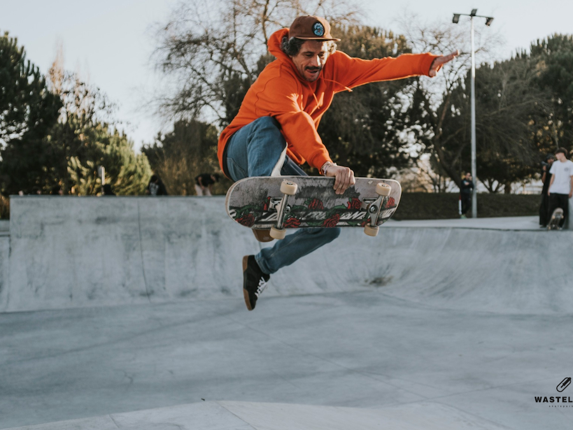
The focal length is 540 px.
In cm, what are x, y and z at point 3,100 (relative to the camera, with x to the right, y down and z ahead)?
(-1268, -515, 2508)

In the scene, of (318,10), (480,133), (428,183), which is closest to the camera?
(318,10)

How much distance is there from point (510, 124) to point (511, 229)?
54.5 feet

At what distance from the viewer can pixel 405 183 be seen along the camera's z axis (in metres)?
39.6

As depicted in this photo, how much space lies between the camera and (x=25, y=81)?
1031 inches

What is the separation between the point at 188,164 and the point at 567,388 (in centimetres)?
2091

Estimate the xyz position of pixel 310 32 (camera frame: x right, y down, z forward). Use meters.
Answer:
(0.14, -1.09, 3.24)

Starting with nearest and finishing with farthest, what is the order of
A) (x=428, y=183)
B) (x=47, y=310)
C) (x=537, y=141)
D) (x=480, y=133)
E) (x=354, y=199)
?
(x=354, y=199), (x=47, y=310), (x=480, y=133), (x=537, y=141), (x=428, y=183)

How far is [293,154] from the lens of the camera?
3644mm

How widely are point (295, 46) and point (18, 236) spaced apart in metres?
7.40

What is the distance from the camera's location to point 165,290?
940 cm

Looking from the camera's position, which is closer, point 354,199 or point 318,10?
point 354,199

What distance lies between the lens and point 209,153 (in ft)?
75.8

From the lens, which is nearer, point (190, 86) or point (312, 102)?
point (312, 102)

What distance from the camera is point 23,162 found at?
1059 inches

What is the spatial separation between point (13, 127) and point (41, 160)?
196 cm

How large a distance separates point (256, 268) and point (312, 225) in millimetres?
703

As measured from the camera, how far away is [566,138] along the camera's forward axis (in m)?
30.8

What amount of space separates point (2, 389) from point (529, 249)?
7329 millimetres

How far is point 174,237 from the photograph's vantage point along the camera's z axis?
32.4 feet

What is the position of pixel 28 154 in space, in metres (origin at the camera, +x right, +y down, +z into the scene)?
(-12.44, -2.93, 26.97)

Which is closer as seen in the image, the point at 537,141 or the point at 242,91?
the point at 242,91

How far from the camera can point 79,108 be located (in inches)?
1115
